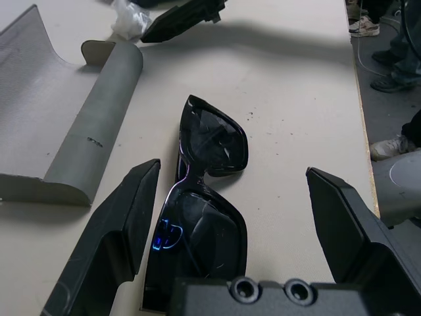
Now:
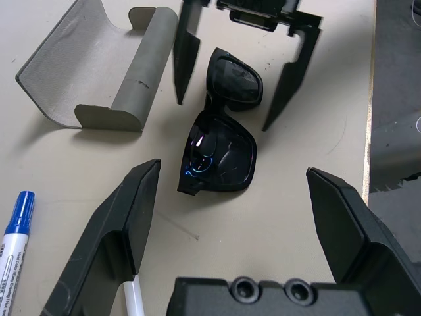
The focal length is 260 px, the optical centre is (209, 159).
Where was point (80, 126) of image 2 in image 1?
[1, 199]
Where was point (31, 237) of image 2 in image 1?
out of view
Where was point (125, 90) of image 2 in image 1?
[68, 152]
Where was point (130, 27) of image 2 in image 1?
[83, 63]
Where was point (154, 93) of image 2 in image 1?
[110, 150]
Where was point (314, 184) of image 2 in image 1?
on the gripper
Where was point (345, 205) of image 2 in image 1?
on the gripper
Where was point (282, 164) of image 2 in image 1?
[279, 251]
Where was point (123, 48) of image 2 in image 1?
[72, 88]
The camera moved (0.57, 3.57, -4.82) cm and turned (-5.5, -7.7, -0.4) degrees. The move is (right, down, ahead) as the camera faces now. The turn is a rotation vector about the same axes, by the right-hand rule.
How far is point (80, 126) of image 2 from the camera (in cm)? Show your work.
Same point in image 1: (1, 199)
Lens distortion: small
Corrected for the turn = (1, 199) rotated by (5.5, 7.7, 0.4) degrees = (54, 170)
Shift in y = 170 − 126 = 44 px
Pixels from centre = 170 − 159 = 11 px
Depth = (focal length × move down − pixels from centre × move ahead) ÷ shift = (260 × 3.57 − 11 × (-4.82)) ÷ 44 = (928.2 − (-53.02)) ÷ 44 = 981.22 ÷ 44 = 22.3 cm
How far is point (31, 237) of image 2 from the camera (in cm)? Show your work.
Same point in image 1: out of view, so can't triangulate
Depth by eye ≈ 17.7 cm
